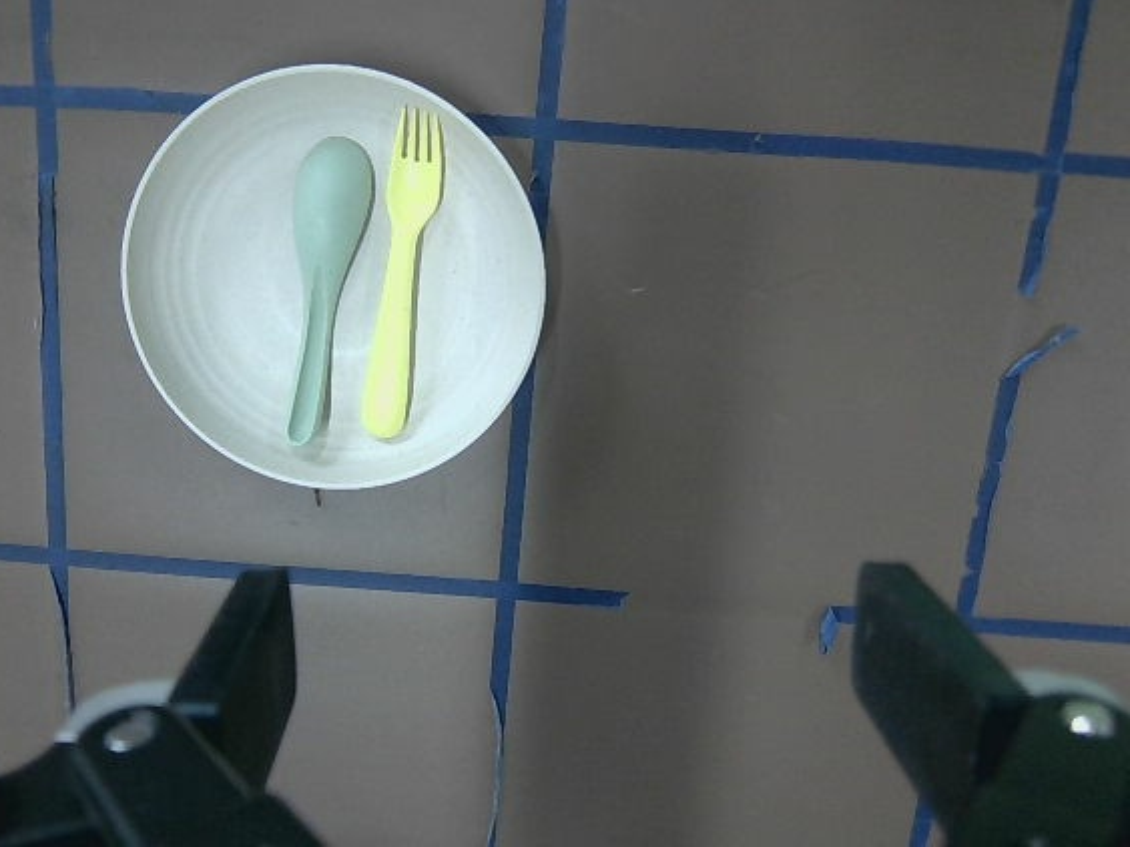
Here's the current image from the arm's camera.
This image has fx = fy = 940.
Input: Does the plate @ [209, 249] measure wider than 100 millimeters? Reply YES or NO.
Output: YES
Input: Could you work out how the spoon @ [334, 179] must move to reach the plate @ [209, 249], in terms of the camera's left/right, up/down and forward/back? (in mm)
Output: left 62, down 31 and forward 14
